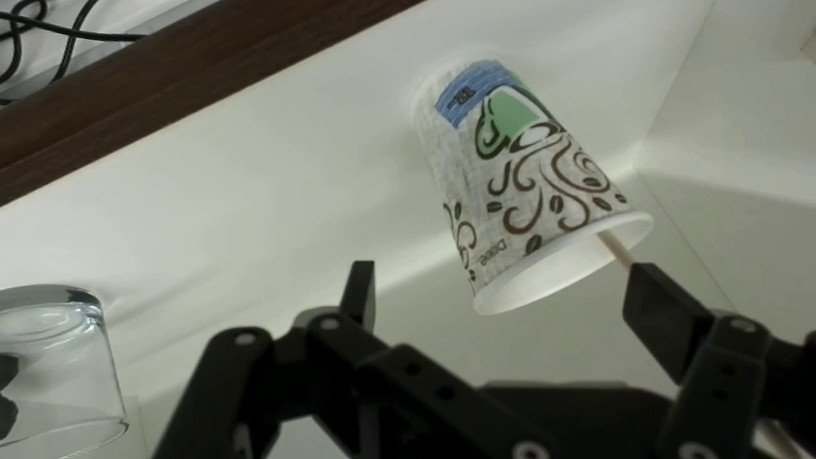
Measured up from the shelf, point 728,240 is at 0.107 m.
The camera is 0.160 m above the shelf.
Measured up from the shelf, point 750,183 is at 0.086 m.
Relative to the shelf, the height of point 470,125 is 0.039 m.
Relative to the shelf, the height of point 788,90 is 0.063 m.
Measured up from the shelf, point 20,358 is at 0.017 m.
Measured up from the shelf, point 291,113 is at 0.000 m.
